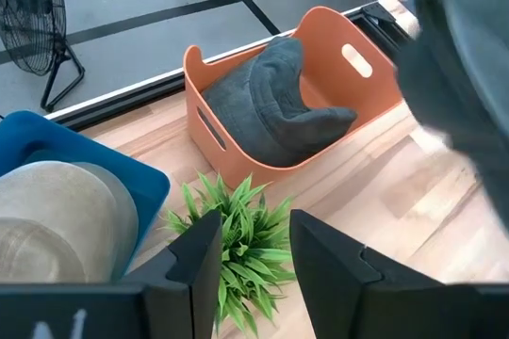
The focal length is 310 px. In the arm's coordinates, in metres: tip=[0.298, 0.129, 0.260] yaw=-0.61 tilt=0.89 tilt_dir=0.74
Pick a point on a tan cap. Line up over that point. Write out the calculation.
Tan cap: at (15, 235)
Spot straight below the gripper: (177, 305)
Gap right in the picture ≈ -0.132 m
Gap up in the picture ≈ 0.031 m
Picture right, in the arm's axes = (cos(yaw), sin(yaw)) = (cos(-0.61), sin(-0.61)) = (0.820, -0.573)
Picture up, in the arm's axes = (-sin(yaw), cos(yaw)) = (0.573, 0.820)
Move = gap right × picture right + gap up × picture up = -0.132 × (0.820, -0.573) + 0.031 × (0.573, 0.820) = (-0.090, 0.101) m
Goal = tip + move = (0.298, 0.129) + (-0.090, 0.101) = (0.208, 0.230) m
Length of the move = √((-0.090)² + 0.101²) = 0.135 m
Lined up to begin with (within 0.02 m)? 0.135 ≥ 0.02, so no
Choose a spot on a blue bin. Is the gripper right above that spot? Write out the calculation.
Blue bin: at (67, 150)
Spot straight below the gripper: (177, 305)
Gap right in the picture ≈ -0.144 m
Gap up in the picture ≈ 0.161 m
Picture right, in the arm's axes = (cos(yaw), sin(yaw)) = (cos(-0.61), sin(-0.61)) = (0.820, -0.573)
Picture up, in the arm's axes = (-sin(yaw), cos(yaw)) = (0.573, 0.820)
Move = gap right × picture right + gap up × picture up = -0.144 × (0.820, -0.573) + 0.161 × (0.573, 0.820) = (-0.026, 0.215) m
Goal = tip + move = (0.298, 0.129) + (-0.026, 0.215) = (0.272, 0.344) m
Length of the move = √((-0.026)² + 0.215²) = 0.217 m
Lined up (within 0.02 m)? 0.217 ≥ 0.02, so no
